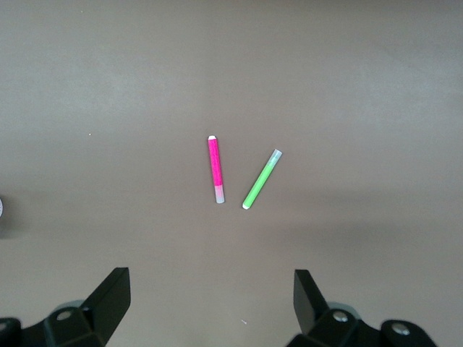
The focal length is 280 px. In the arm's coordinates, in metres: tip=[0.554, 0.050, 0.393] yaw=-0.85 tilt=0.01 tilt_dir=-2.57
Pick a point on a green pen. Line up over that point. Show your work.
Green pen: pixel (272, 162)
Spot straight below the gripper: (226, 178)
Error right in the image: about 0.089 m
Error up in the image: about 0.032 m
Image right, in the arm's axes = (cos(yaw), sin(yaw)) = (cos(-0.85), sin(-0.85)) = (0.660, -0.751)
Image up, in the arm's axes = (-sin(yaw), cos(yaw)) = (0.751, 0.660)
Move = error right * image right + error up * image up = 0.089 * (0.660, -0.751) + 0.032 * (0.751, 0.660) = (0.083, -0.046) m
Target = tip + move = (0.554, 0.050) + (0.083, -0.046) = (0.637, 0.004) m
Distance to move = sqrt(0.083^2 + (-0.046)^2) = 0.095 m
Lined up to begin with (within 0.02 m)? 0.095 >= 0.02, so no
